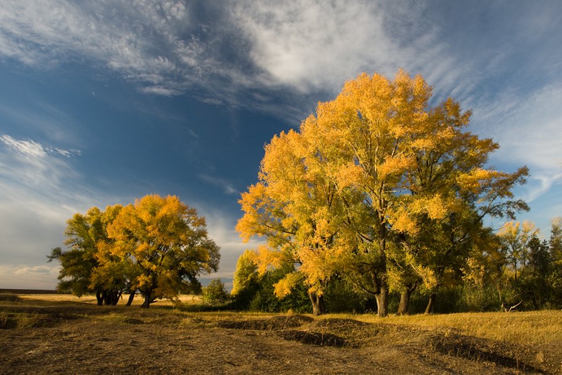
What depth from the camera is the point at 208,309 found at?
33781mm

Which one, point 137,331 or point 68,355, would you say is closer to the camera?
point 68,355

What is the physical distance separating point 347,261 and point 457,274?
858 centimetres

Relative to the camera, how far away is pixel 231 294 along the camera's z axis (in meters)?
33.9

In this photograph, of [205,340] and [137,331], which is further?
[137,331]

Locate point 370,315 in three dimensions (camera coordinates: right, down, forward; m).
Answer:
(5.86, 8.42, 20.86)

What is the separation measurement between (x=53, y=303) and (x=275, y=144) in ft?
99.1

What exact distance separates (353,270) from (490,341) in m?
9.02

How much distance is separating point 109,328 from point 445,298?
84.9ft

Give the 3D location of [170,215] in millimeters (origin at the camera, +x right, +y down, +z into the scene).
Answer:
(-11101, 2775, 31859)

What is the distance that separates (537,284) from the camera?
27.6m

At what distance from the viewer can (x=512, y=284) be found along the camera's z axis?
2973 cm

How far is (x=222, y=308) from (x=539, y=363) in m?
29.7

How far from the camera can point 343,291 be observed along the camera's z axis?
87.5 feet

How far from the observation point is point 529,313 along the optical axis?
17797 millimetres

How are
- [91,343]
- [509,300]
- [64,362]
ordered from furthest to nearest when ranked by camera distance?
[509,300] → [91,343] → [64,362]

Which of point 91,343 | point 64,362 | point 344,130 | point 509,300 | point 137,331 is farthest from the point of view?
point 509,300

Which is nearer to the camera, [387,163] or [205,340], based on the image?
[205,340]

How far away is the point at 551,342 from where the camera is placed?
10.0 meters

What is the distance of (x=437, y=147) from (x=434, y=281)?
830cm

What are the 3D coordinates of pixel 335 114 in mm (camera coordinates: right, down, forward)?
(3324, -4431, 19297)

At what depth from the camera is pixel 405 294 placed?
20.8m

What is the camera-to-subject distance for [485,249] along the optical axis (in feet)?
68.3
